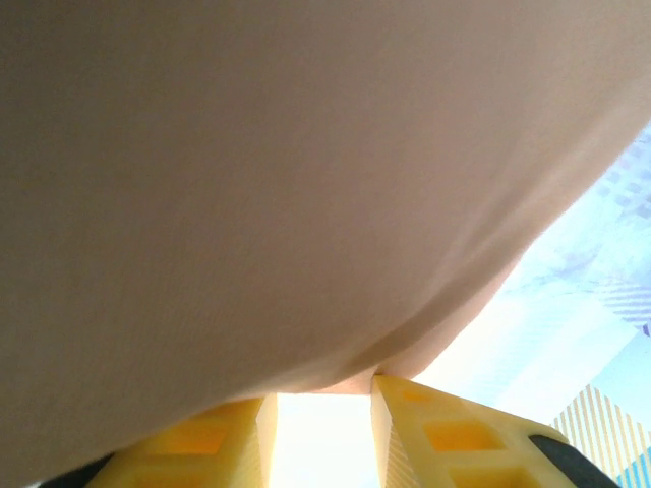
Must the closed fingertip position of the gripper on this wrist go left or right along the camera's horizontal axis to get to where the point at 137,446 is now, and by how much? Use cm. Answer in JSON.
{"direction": "left", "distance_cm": 2.9}

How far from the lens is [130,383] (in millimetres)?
66

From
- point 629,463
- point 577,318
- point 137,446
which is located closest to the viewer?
point 137,446

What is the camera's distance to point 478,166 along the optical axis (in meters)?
0.093

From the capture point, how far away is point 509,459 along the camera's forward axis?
58 mm

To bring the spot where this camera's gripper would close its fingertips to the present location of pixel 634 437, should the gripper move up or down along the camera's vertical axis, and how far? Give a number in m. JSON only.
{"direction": "down", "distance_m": 0.191}

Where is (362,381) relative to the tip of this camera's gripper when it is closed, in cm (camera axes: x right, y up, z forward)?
(1.0, 0.1, 0.8)

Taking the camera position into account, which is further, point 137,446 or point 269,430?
point 269,430

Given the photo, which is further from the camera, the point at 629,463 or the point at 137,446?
the point at 629,463

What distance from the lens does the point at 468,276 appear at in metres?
0.111

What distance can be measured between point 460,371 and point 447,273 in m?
0.090

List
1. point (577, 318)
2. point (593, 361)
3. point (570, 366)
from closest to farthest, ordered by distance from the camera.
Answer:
1. point (577, 318)
2. point (570, 366)
3. point (593, 361)

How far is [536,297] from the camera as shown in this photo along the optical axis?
0.168 metres

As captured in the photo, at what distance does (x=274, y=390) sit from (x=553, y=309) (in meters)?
0.165

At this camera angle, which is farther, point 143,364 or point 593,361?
point 593,361

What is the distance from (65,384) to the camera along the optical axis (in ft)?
0.199

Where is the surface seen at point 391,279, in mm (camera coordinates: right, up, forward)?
(16, -8, 92)

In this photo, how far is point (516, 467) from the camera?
57 millimetres

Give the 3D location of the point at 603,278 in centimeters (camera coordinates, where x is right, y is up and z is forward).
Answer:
(15.1, -1.7, 21.0)

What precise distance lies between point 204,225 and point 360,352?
0.168ft

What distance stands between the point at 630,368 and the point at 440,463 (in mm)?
560

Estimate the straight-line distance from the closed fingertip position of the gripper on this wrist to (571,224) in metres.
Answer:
0.112

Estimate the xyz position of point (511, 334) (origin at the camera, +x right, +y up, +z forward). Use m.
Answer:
(0.087, -0.041, 0.181)

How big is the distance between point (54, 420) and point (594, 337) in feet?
1.110

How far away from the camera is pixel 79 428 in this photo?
0.210 feet

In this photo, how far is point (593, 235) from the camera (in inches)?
6.40
